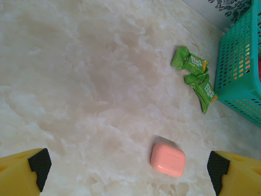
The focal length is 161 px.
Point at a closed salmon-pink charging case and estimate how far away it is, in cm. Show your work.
Pixel: (168, 159)
Endpoints: (163, 173), (173, 147)
Size in pixels = sqrt((173 - 163)^2 + (173 - 147)^2) = 28 px
Actual size ≈ 4.2 cm
Distance = focal length * actual size / size in pixels = 161 * 4.2 / 28 = 24.2 cm
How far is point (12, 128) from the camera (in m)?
0.19
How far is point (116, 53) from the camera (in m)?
0.28
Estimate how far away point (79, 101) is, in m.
0.23
